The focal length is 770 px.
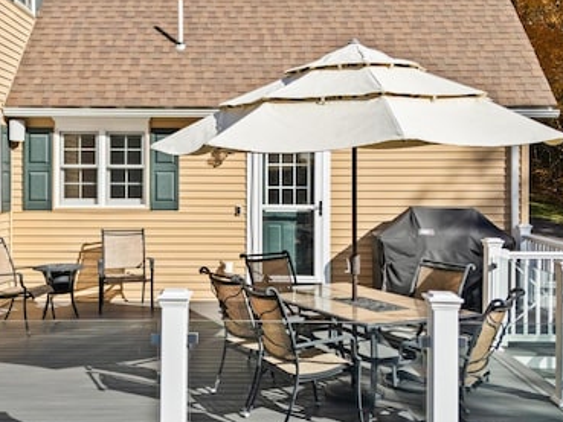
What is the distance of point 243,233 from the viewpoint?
10438 millimetres

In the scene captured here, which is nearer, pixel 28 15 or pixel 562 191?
pixel 28 15

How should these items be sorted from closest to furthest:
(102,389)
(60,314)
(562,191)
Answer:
(102,389)
(60,314)
(562,191)

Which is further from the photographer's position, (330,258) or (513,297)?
(330,258)

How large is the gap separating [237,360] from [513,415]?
1.63 metres

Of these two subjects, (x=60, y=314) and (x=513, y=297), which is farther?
(x=60, y=314)

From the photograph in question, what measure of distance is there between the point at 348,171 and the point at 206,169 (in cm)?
192

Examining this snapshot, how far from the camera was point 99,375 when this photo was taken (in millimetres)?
4690

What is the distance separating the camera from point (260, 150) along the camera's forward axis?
4948 mm

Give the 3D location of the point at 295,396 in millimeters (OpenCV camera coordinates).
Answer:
(82, 1142, 4785)

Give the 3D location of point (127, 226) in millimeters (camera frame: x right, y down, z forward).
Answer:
(-2077, 206, 10308)

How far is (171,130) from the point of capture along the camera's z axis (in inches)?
405

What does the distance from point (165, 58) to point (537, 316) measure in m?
6.32

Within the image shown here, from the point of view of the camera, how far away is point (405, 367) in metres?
4.77

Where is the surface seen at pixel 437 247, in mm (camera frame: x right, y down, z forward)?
(1873, 439, 9458)

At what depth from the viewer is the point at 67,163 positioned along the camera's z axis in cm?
1043

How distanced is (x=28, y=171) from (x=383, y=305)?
6185mm

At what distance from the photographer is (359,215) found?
1056 cm

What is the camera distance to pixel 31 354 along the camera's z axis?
177 inches

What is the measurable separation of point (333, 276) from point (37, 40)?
17.7 ft

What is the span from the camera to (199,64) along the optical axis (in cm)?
1069

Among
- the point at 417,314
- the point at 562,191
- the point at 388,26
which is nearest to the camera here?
the point at 417,314

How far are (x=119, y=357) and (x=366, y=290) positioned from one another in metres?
2.56
